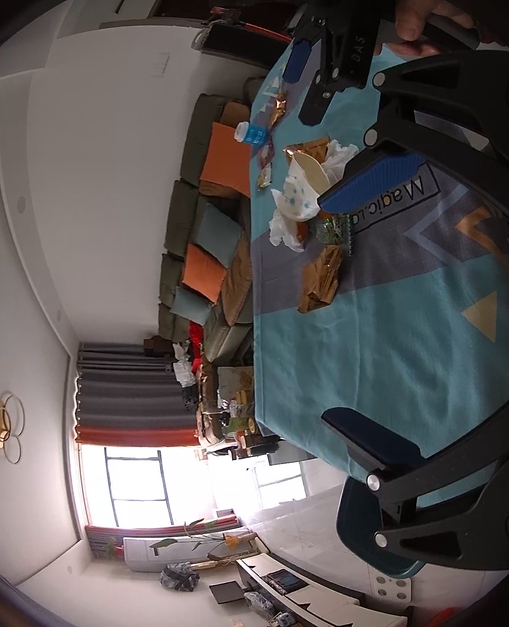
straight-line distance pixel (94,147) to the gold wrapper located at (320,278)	2.08 meters.
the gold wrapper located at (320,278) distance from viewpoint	0.28 meters.
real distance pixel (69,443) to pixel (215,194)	3.59 meters.
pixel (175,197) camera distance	1.69 meters.
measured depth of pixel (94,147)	1.26 meters.
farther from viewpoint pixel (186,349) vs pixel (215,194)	Pixel (186,349).
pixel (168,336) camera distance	3.09 meters.
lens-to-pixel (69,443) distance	2.23 meters.
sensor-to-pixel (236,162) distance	1.27 meters.
